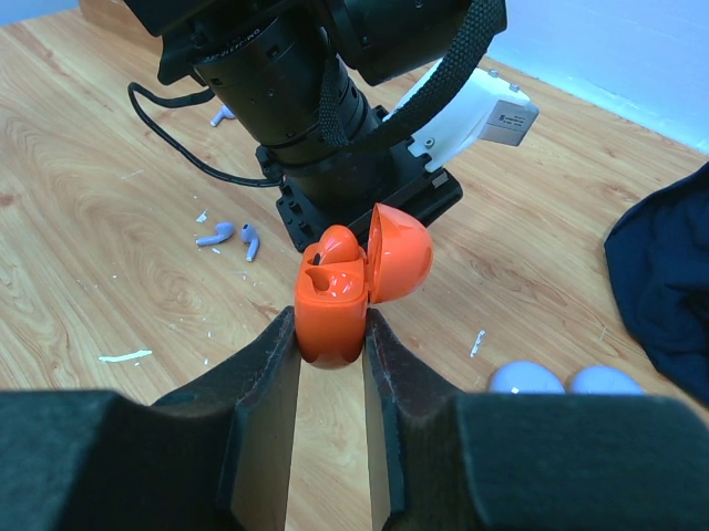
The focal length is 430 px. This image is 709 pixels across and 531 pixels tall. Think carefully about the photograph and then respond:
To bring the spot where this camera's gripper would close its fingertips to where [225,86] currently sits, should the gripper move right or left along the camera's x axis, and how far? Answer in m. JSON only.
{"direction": "left", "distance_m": 0.044}

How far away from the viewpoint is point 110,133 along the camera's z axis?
17.54 inches

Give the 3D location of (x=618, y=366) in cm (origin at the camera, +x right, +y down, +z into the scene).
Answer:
(19.7, 7.7, 31.5)

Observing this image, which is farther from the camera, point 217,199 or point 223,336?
point 217,199

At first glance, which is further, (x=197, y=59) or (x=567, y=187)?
(x=567, y=187)

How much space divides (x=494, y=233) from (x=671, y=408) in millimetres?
375

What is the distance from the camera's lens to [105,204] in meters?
0.381

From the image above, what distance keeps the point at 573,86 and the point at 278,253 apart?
1.597 ft

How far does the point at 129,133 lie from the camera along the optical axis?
1.469ft

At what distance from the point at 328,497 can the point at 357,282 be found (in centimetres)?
18.4

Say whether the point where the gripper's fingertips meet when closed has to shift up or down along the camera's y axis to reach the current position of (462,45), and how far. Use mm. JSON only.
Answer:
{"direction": "up", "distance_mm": 94}

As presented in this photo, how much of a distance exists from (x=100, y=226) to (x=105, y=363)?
0.134 metres

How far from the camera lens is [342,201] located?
0.771 feet

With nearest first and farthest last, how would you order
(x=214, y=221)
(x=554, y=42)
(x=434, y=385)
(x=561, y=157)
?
(x=434, y=385) < (x=214, y=221) < (x=561, y=157) < (x=554, y=42)

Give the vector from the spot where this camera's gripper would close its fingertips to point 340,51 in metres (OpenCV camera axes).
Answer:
(0.002, -0.102, 0.018)

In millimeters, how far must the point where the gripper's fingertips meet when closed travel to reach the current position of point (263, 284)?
199

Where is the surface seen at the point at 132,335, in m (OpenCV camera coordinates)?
(-0.155, 0.052, 0.303)

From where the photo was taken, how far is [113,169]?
1.346 feet

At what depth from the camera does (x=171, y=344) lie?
0.301 meters

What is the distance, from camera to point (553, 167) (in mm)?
462

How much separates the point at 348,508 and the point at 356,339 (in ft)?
0.573

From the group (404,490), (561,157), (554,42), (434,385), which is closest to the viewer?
(404,490)

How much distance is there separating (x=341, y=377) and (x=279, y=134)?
172mm

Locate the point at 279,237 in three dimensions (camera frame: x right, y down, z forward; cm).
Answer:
(-6.1, -2.2, 37.1)

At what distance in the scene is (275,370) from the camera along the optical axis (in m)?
0.094

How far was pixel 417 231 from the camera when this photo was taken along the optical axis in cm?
12.0

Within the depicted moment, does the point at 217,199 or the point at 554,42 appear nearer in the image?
the point at 217,199
